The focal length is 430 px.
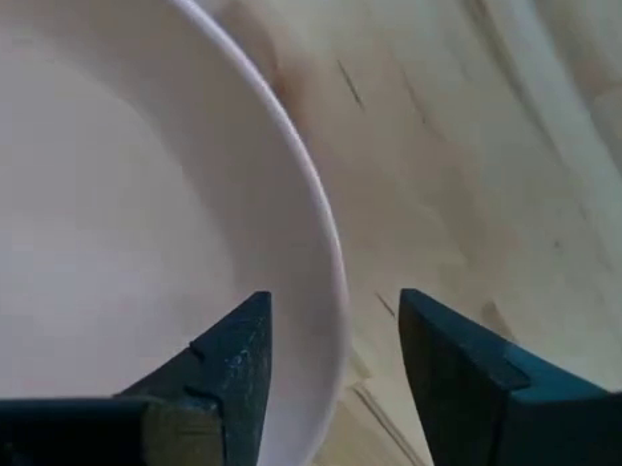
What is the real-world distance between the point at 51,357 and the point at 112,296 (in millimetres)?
39

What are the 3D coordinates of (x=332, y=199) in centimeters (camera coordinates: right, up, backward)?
(0.6, 1.0, -12.8)

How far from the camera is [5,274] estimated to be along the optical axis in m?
0.14

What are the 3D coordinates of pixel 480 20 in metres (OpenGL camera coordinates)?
(0.043, 0.054, -0.110)

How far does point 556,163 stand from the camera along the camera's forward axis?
11.8cm

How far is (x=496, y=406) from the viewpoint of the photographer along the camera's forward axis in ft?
0.21

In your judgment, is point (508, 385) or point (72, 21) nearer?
point (508, 385)

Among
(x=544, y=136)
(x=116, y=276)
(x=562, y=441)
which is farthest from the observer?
(x=116, y=276)

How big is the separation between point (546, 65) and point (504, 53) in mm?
11

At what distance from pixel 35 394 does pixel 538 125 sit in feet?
0.63

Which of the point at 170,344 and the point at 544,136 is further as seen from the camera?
the point at 170,344

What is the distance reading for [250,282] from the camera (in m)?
0.14

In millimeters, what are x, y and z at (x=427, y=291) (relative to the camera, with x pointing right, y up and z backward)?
(35, -18, -133)

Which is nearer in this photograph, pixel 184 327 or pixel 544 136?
pixel 544 136

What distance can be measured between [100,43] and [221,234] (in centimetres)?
6.4

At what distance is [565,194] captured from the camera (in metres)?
0.12

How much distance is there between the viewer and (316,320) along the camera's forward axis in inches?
5.29

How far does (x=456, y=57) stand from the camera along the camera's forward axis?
0.11 meters

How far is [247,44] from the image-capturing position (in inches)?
4.64

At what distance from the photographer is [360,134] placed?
0.12m

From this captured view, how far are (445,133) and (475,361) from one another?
0.07 m

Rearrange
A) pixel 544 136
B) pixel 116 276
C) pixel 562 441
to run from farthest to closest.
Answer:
1. pixel 116 276
2. pixel 544 136
3. pixel 562 441

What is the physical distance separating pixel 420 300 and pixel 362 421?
0.07 metres
